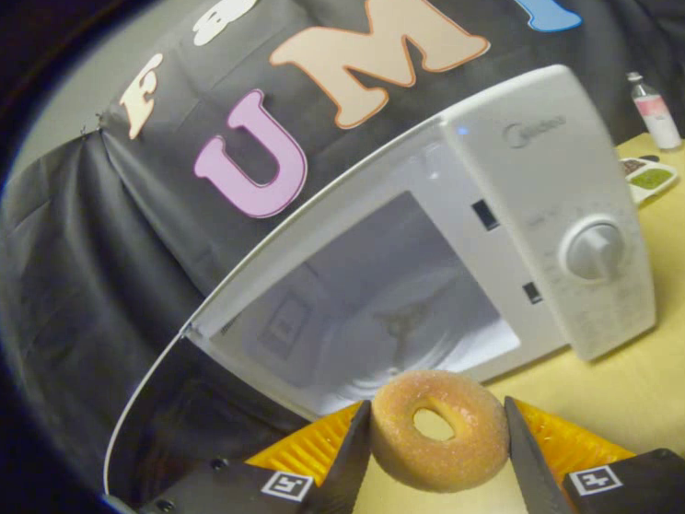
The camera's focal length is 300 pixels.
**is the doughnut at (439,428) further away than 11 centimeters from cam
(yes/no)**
Yes.

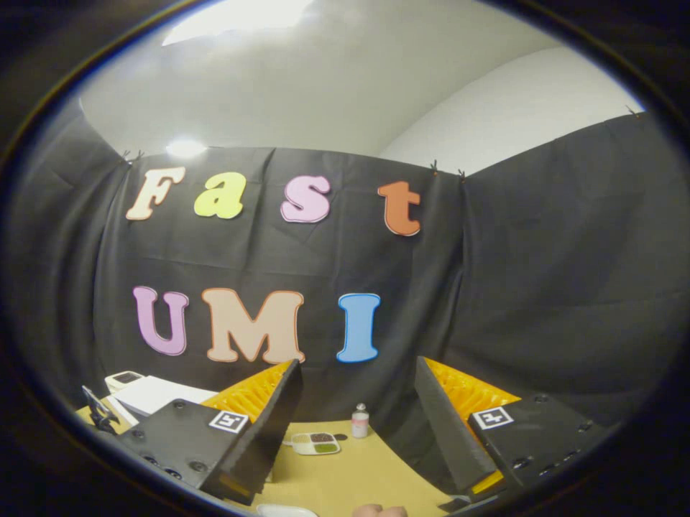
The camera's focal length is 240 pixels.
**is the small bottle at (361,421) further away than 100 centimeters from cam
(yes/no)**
No.

